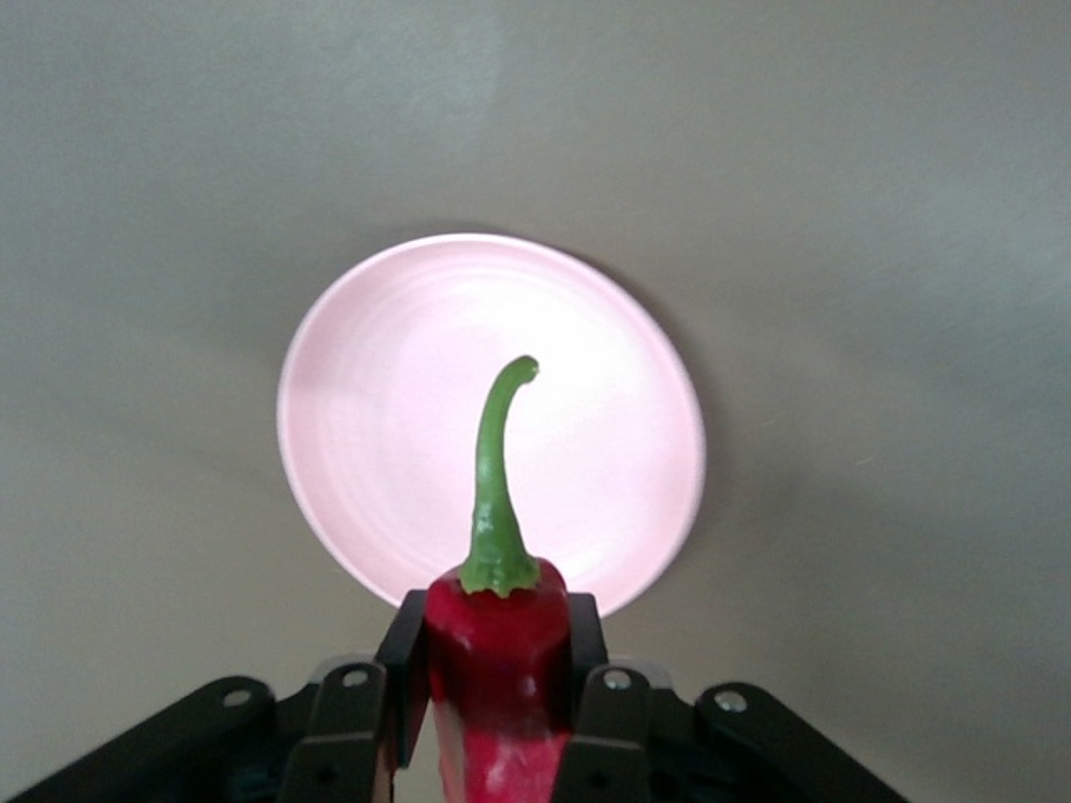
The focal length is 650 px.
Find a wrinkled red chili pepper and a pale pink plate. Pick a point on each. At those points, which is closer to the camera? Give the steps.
Wrinkled red chili pepper: at (496, 661), depth ≈ 12.4 cm
Pale pink plate: at (360, 402), depth ≈ 32.0 cm
Depths: 12.4 < 32.0
Answer: wrinkled red chili pepper
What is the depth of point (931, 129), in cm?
24.7
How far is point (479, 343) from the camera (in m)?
0.305
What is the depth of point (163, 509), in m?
0.381
